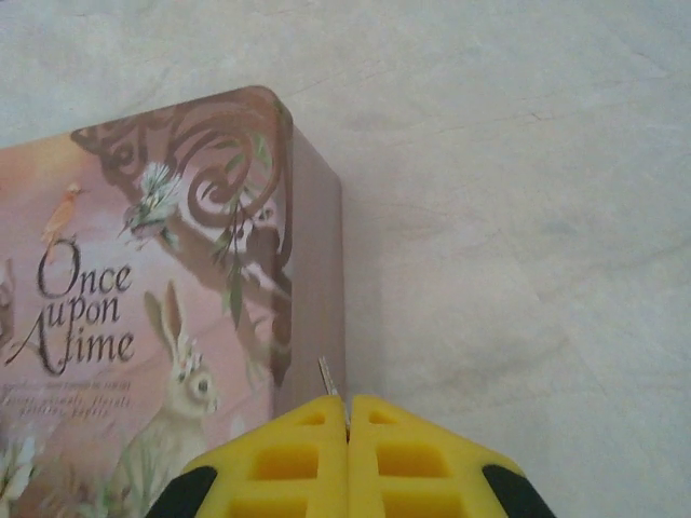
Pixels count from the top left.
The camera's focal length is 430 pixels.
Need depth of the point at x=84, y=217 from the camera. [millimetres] 189 millimetres
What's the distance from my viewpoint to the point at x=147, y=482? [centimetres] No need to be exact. 15 centimetres
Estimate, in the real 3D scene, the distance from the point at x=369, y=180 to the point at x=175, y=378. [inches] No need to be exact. 6 inches
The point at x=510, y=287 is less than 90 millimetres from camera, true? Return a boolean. false
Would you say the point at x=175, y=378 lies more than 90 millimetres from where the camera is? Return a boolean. true
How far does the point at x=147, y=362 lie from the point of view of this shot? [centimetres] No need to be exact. 16 centimetres
